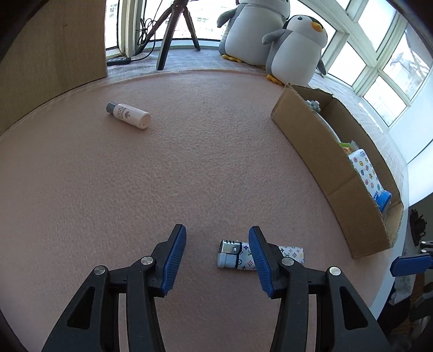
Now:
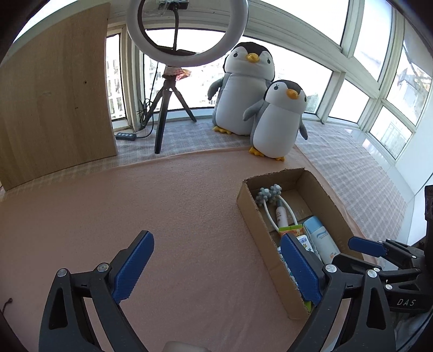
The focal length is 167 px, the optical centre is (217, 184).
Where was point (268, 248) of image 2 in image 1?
[332, 159]
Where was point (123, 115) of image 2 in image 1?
[114, 44]
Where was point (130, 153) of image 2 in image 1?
[123, 73]
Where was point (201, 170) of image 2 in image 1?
[219, 84]
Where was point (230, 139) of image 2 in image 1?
[242, 66]
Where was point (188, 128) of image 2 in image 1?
[192, 54]
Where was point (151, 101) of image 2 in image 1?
[154, 20]
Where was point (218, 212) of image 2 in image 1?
[253, 123]
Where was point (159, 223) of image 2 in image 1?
[175, 133]
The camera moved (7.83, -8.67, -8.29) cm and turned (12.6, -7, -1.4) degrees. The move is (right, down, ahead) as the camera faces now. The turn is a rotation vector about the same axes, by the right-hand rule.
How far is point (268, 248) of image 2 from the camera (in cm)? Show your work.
Same point in image 1: (332, 159)
Lens distortion: too large to triangulate
Estimated depth ≈ 23.0 cm
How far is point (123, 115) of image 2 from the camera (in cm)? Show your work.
Same point in image 1: (114, 44)
Lens distortion: too large to triangulate
Estimated depth ≈ 44.7 cm
